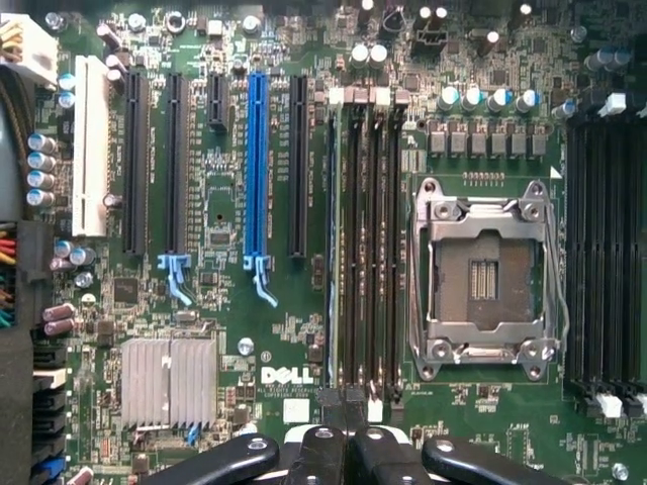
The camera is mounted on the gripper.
Taking depth into account, what's the distance between the ram seen at x=332, y=243 and the CPU socket seen at x=485, y=274? I need it in centimetres. Leave out the unit. Answer: 8.0
At what distance from the camera does the silver heatsink seen at x=168, y=382 appear? I need it in centimetres. Leave out the unit. Answer: 19.4
Where along the depth axis is the surface at x=514, y=74, counting from the camera? I need it in centimetres. Leave out the unit. Answer: 20.6
Camera-to-surface at x=185, y=86 range? I need it in centimetres. Leave out the unit. Answer: 19.9
I'd like the distance from the camera to the surface at x=149, y=420. I need it in centimetres. Leave out the unit. Answer: 19.3
Distance between the silver heatsink seen at x=168, y=382 and the surface at x=615, y=249 please
I need it in centimetres. Leave out the unit. Answer: 23.6
